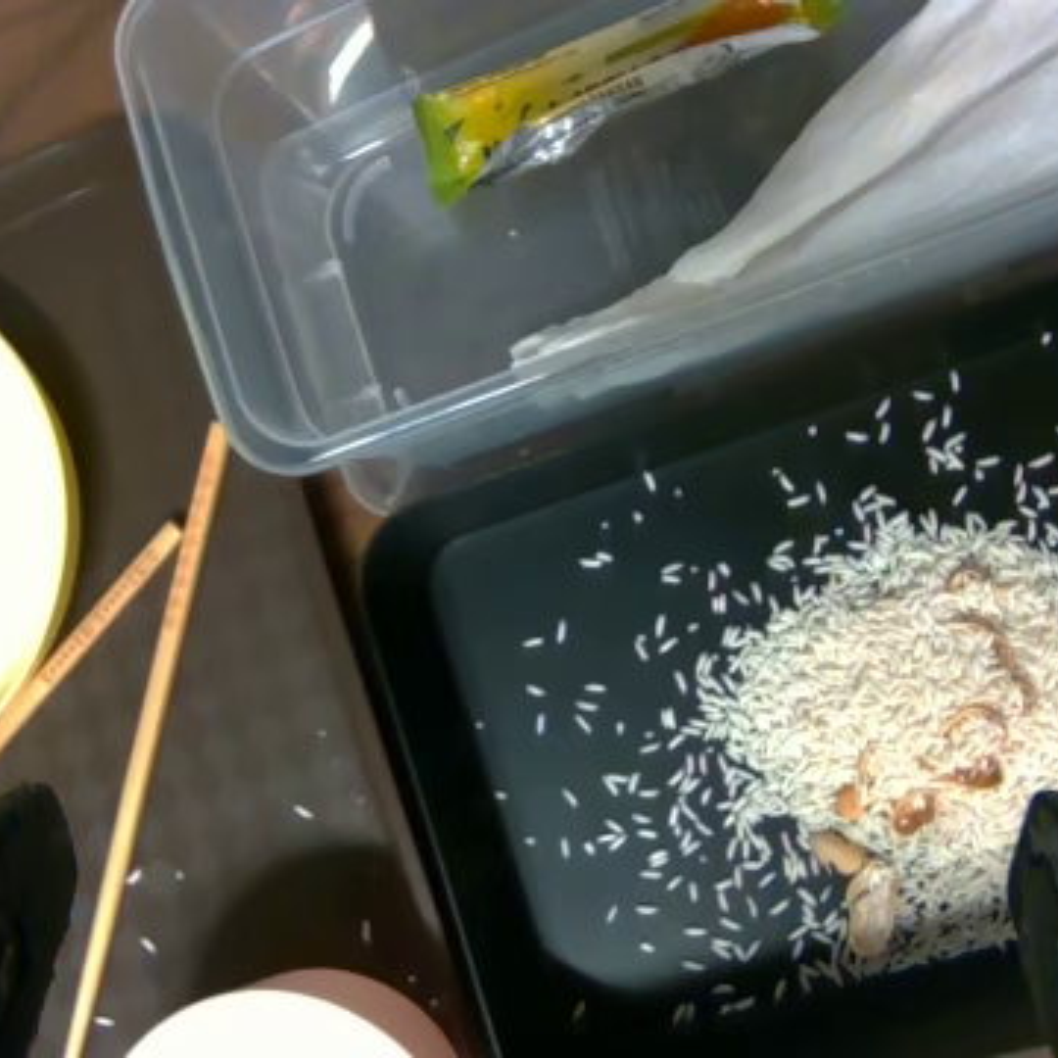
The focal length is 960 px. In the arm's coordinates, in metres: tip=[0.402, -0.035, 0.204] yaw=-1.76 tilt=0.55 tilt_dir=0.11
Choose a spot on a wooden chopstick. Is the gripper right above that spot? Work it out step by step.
Wooden chopstick: pixel (207, 483)
Where the gripper would land: (650, 698)
Error right in the picture ≈ -0.152 m
Error up in the picture ≈ 0.071 m
Picture right, in the arm's axes = (cos(yaw), sin(yaw)) = (cos(-1.76), sin(-1.76)) = (-0.188, -0.982)
Picture up, in the arm's axes = (-sin(yaw), cos(yaw)) = (0.982, -0.188)
Move = error right · picture right + error up · picture up = -0.152 · (-0.188, -0.982) + 0.071 · (0.982, -0.188) = (0.098, 0.136) m
New position = tip + move = (0.402, -0.035) + (0.098, 0.136) = (0.500, 0.101) m
Length of the move = √(0.098² + 0.136²) = 0.168 m
Lined up (within 0.02 m)? 0.168 ≥ 0.02, so no
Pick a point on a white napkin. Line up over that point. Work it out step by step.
White napkin: pixel (1012, 83)
Where the gripper would land: (650, 698)
Error right in the picture ≈ 0.108 m
Error up in the picture ≈ 0.182 m
Picture right, in the arm's axes = (cos(yaw), sin(yaw)) = (cos(-1.76), sin(-1.76)) = (-0.188, -0.982)
Picture up, in the arm's axes = (-sin(yaw), cos(yaw)) = (0.982, -0.188)
Move = error right · picture right + error up · picture up = 0.108 · (-0.188, -0.982) + 0.182 · (0.982, -0.188) = (0.158, -0.140) m
New position = tip + move = (0.402, -0.035) + (0.158, -0.140) = (0.560, -0.175) m
Length of the move = √(0.158² + (-0.140)²) = 0.211 m
Lined up before moving (within 0.02 m)? 0.211 ≥ 0.02, so no
